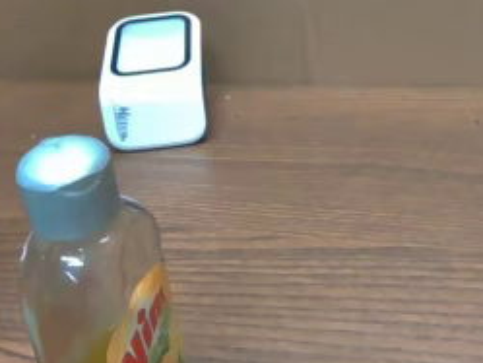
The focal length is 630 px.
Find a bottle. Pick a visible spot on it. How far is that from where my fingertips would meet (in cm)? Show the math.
Where the fingertips would meet: pixel (270, 343), depth ≈ 9.5 cm
Bottle: pixel (97, 301), depth ≈ 21.3 cm
Forward = object depth − fingertip depth = 21.3 − 9.5 = 11.8 cm
Right of the fingertips ≈ -5.9 cm
Down from the fingertips ≈ 3.0 cm
Straight-line distance = √(forward² + right² + down²) = √(11.8² + (-5.9)² + 3.0²) = 13.5 cm
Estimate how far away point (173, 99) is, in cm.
53.7
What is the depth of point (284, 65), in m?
0.661
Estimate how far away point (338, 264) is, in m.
0.394
